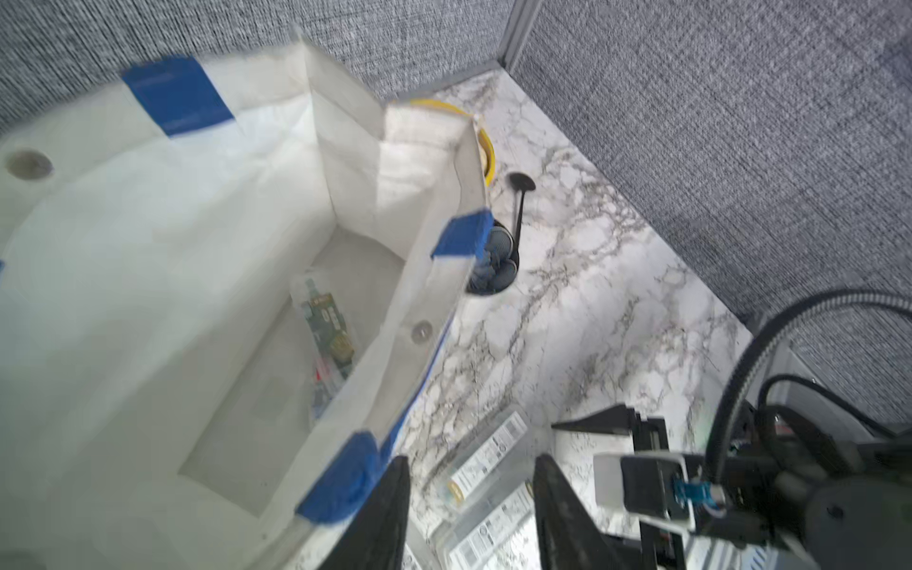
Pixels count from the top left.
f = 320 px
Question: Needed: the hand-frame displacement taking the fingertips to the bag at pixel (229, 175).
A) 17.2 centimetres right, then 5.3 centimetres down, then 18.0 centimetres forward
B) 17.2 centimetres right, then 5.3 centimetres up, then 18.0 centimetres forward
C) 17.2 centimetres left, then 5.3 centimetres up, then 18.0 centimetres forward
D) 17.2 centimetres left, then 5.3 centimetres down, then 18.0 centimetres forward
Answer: C

